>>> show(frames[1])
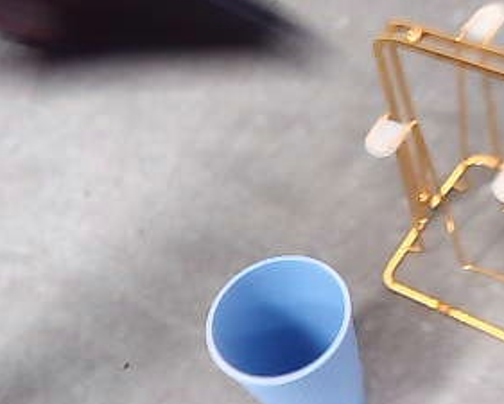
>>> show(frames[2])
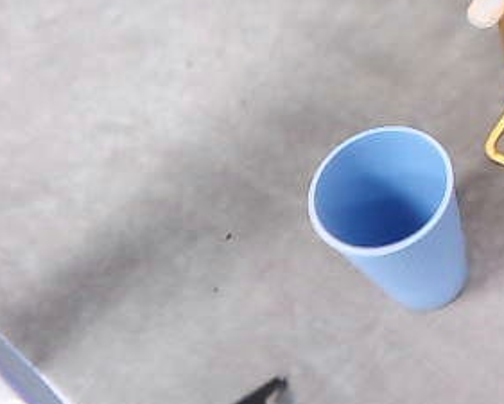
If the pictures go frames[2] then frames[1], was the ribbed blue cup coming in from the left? no
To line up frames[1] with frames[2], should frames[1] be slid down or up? up
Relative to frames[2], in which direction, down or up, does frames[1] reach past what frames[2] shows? up
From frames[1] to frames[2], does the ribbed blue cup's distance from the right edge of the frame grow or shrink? shrink
